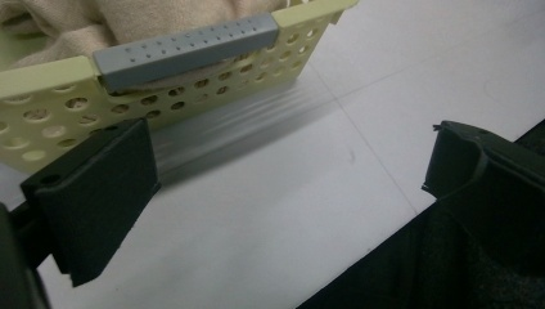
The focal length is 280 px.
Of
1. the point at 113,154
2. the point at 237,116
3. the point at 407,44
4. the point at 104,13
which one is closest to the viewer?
the point at 113,154

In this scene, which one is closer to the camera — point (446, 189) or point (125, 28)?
point (446, 189)

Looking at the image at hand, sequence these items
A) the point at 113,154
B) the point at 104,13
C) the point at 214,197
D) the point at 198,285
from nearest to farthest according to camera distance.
the point at 113,154 → the point at 104,13 → the point at 198,285 → the point at 214,197

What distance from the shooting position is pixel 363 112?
0.228m

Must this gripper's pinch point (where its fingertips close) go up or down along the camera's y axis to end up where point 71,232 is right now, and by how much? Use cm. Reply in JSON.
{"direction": "down", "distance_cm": 2.1}

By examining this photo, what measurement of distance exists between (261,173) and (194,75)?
7.7 cm

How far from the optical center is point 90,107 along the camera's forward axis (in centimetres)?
12.8

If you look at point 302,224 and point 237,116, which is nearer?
point 302,224

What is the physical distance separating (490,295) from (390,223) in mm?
83

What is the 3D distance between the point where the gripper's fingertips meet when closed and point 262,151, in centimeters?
8.6

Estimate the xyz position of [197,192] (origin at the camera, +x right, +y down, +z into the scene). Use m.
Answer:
(-0.046, 0.023, 0.171)

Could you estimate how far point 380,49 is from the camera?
0.265m

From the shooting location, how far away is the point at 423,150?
227 millimetres

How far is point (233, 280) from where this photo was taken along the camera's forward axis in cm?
15.6

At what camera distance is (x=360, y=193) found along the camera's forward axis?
19.7cm

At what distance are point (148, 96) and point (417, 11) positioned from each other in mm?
303

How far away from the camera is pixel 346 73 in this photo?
241 mm

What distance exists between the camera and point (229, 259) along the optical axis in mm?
160

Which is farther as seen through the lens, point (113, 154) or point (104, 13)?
point (104, 13)

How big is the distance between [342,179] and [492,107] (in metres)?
0.191

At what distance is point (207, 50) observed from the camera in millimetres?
116

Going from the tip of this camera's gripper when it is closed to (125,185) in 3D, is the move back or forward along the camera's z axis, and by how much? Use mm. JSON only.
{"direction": "back", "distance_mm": 35}

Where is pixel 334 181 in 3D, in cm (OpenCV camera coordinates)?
(4.4, 1.8, 19.6)

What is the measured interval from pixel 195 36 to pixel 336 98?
0.460 ft

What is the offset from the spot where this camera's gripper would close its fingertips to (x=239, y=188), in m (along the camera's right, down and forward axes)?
(-0.026, 0.026, 0.070)

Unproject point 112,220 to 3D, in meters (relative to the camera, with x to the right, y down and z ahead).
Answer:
(-0.039, 0.016, 0.068)

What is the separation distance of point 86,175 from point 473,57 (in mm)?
364
